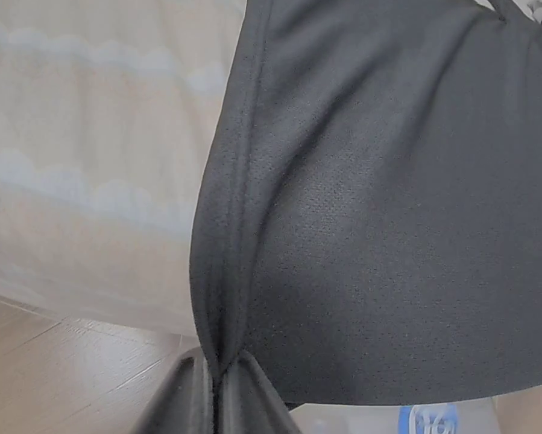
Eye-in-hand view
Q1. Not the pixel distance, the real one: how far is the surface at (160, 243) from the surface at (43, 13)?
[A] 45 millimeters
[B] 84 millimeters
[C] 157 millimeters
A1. [C]

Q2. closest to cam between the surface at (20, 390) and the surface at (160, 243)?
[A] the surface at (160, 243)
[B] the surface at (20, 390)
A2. [A]

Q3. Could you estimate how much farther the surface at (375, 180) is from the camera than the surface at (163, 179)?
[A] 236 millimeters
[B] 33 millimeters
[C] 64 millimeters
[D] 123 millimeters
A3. [B]

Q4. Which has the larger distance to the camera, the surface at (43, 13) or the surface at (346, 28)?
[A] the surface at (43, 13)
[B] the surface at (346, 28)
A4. [B]

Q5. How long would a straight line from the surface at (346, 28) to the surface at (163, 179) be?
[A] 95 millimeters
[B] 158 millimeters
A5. [B]

